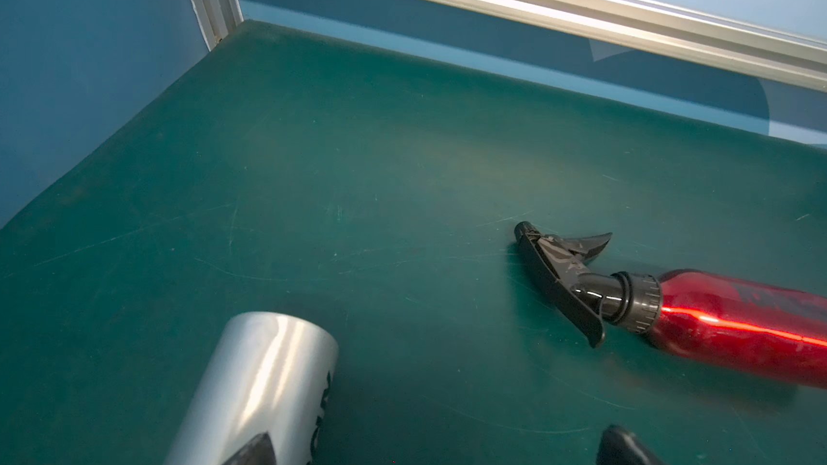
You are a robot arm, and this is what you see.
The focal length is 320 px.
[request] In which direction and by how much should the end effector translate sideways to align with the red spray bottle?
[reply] Right by 17.4 centimeters
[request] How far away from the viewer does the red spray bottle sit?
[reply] Roughly 15.9 centimeters
